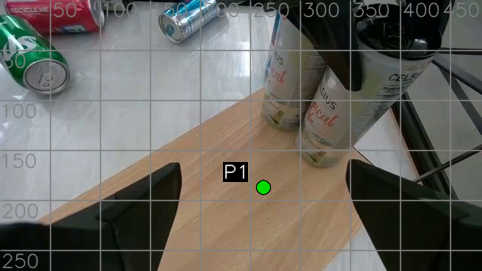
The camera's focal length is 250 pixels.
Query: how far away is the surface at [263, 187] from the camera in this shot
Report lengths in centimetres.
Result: About 25.2 centimetres.
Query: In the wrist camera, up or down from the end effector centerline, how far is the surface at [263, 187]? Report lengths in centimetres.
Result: 8.2 centimetres down.
